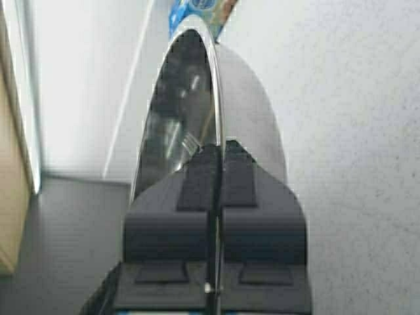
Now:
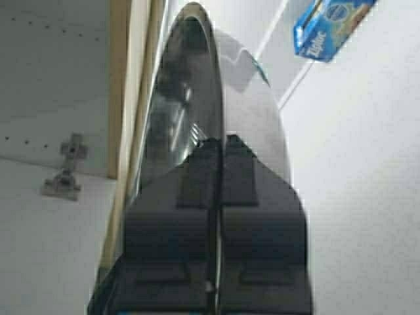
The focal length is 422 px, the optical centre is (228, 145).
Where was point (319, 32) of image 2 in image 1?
hidden
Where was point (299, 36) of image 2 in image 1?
[173, 27]
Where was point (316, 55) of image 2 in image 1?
hidden
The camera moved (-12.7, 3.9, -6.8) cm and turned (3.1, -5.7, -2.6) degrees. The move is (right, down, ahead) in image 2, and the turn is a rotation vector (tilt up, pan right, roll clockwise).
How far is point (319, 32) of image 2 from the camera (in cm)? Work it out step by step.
Match in image 1: hidden, so can't triangulate
Depth by eye ≈ 64.1 cm
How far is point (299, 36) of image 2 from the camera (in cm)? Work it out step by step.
Match in image 1: (173, 27)
Lens distortion: small
Without the rotation = (173, 27) rotated by (-3.1, 5.7, 2.6) degrees = (221, 51)
Parallax in x = 221 - 299 = -78 px
Pixels from centre = 221 - 228 = -7 px
Depth = (focal length × move right - pixels from centre × move ahead) / parallax = (422 × (-12.7) - (-7) × (-6.8)) / (-78) = (-5359.4 - 47.6) / (-78) = -5407 / (-78) = 69.3 cm
